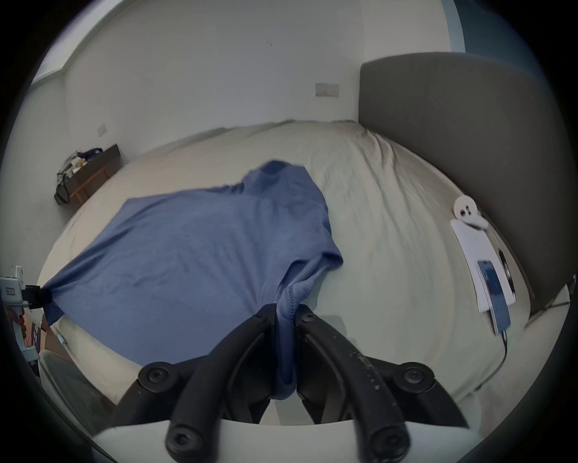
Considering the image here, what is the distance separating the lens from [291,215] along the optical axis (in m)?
0.266

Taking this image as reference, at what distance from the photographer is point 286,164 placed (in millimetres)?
403

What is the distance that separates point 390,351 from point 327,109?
1.413 m

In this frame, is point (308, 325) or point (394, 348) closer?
point (308, 325)

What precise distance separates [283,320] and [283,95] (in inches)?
53.81

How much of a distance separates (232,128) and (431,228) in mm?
1310

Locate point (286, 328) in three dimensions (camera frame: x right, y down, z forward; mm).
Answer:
(-2, 56, 90)

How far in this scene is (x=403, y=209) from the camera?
308 millimetres

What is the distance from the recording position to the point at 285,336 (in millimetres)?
88

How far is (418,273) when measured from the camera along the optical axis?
0.204m

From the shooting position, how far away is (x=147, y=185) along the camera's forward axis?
50.7cm

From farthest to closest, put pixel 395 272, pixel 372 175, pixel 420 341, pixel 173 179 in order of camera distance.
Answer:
1. pixel 173 179
2. pixel 372 175
3. pixel 395 272
4. pixel 420 341

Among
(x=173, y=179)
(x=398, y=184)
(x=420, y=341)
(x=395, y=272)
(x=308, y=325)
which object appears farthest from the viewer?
(x=173, y=179)

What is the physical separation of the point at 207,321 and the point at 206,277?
0.195ft

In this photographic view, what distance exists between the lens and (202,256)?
22.0 centimetres

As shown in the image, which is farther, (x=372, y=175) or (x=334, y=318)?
(x=372, y=175)

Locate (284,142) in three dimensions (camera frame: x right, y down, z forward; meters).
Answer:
(-0.022, -0.383, 0.670)

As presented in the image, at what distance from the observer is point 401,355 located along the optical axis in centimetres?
13.4

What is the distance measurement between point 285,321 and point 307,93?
138.2cm

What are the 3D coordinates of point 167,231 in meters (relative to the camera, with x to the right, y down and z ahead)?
(-0.222, 0.000, 0.263)

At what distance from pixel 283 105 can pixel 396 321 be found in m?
1.366

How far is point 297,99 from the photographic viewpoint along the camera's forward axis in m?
1.006

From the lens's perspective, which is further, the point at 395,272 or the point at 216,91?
the point at 216,91
